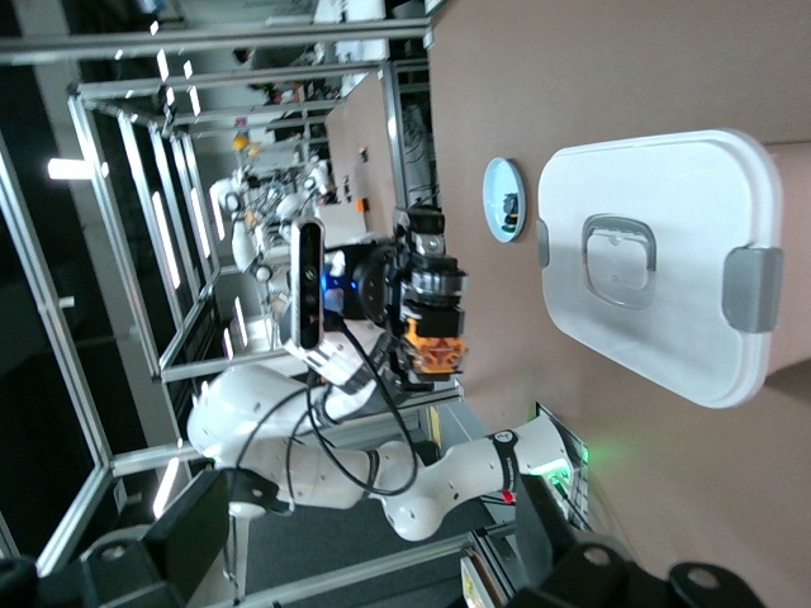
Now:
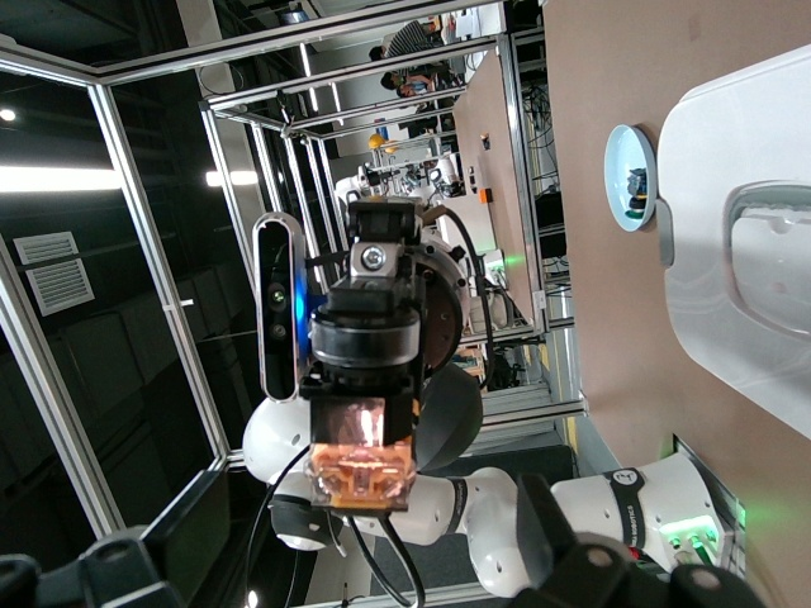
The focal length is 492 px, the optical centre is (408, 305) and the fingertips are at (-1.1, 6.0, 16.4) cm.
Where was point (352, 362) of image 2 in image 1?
[436, 293]
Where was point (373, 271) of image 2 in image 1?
[433, 250]
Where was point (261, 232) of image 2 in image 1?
[302, 230]
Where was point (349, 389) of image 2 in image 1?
[431, 309]
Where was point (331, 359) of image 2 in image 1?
[426, 292]
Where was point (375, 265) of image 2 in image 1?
[433, 247]
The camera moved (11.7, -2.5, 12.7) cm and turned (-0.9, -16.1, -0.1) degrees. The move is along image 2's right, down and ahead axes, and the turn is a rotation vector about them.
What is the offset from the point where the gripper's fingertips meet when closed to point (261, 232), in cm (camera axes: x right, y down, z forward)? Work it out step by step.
In image 1: (302, 230)
Lens distortion: small
Corrected for the turn = (302, 230) rotated by (0.9, 16.1, 0.1) degrees = (442, 224)
Disparity in x = 442 − 261 = 181 px
Pixels from centre = 442 − 408 = 34 px
Depth = (focal length × move right − pixels from centre × move ahead) ÷ disparity = (492 × 11.7 − 34 × 12.7) ÷ 181 = (5756.4 − 431.8) ÷ 181 = 5324.6 ÷ 181 = 29.4 cm
Right of the camera = (x − centre x) × depth ÷ focal length = (261 − 408) × 29.4 ÷ 492 = -8.8 cm
Down from the camera = (y − centre y) × depth ÷ focal length = (232 − 305) × 29.4 ÷ 492 = -4.4 cm
From the fingertips = (right, down, depth) − fingertips = (-8.8, -4.4, 29.4) − (-1.1, 6.0, 16.4) = (-7.7, -10.4, 13.0) cm
Would the fingertips close on that exact spot? no
